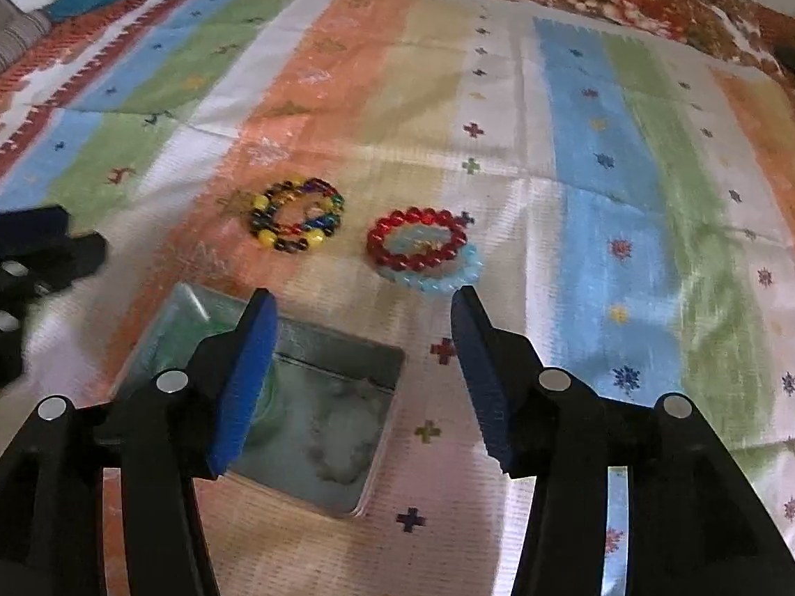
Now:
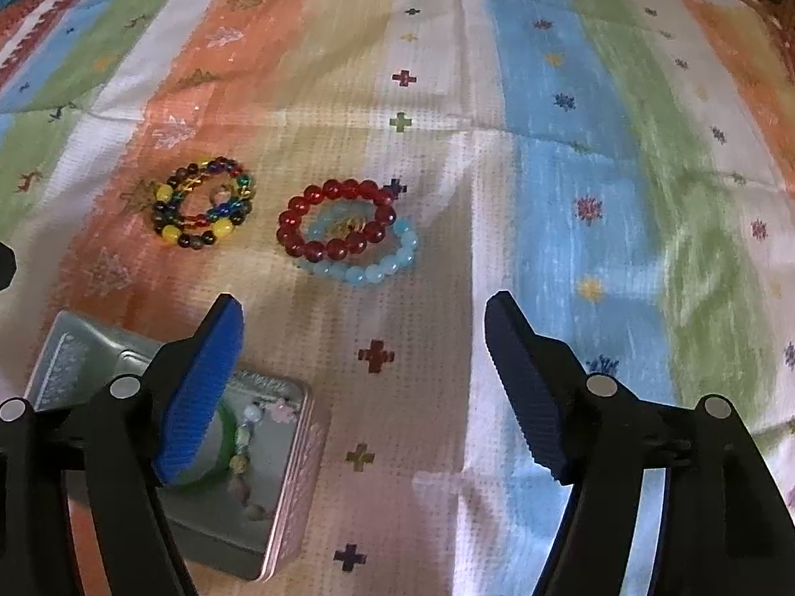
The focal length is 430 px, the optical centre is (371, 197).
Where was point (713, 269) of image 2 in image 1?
[722, 306]
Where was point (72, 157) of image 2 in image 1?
[168, 160]
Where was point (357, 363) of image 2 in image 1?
[428, 356]
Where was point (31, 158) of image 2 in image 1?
[121, 156]
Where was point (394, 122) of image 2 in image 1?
[465, 165]
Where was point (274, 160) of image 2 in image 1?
[363, 186]
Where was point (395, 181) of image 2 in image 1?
[465, 213]
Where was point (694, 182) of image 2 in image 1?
[710, 235]
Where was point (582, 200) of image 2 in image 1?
[615, 242]
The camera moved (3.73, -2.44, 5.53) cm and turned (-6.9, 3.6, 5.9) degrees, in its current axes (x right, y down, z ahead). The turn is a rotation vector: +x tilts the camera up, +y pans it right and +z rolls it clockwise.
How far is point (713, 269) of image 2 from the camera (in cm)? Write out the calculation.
Same point in image 1: (722, 306)
Lens distortion: too large to triangulate
Estimated depth ~ 24.6 cm
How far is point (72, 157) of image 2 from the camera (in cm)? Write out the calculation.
Same point in image 1: (168, 160)
Lens distortion: too large to triangulate
Estimated depth ~ 31.6 cm
